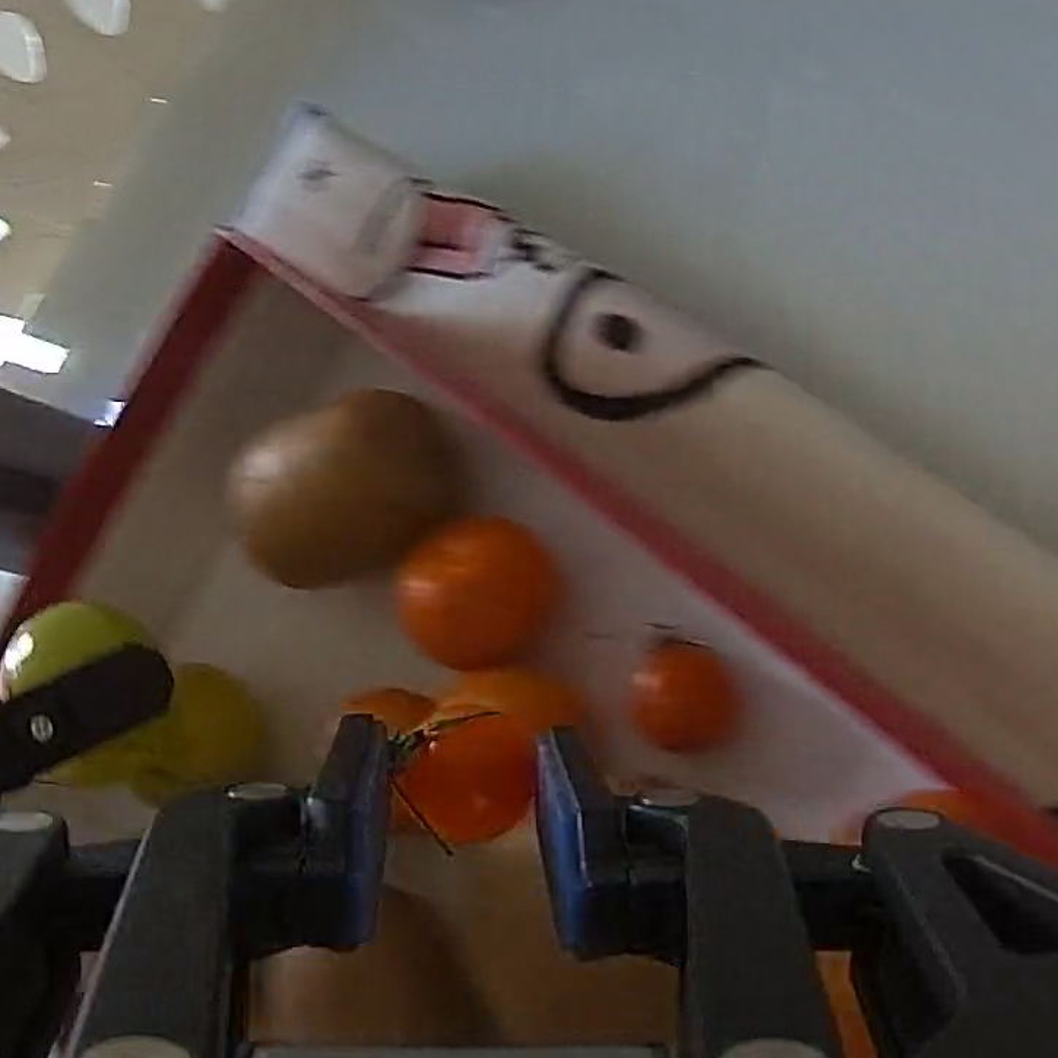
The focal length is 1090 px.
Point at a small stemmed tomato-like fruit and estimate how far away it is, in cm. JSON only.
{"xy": [680, 693], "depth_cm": 23.3}
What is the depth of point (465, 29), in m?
0.41
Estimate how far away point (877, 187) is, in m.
0.28
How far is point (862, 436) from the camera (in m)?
0.24
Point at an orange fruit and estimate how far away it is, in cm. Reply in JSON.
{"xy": [472, 773], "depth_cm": 24.3}
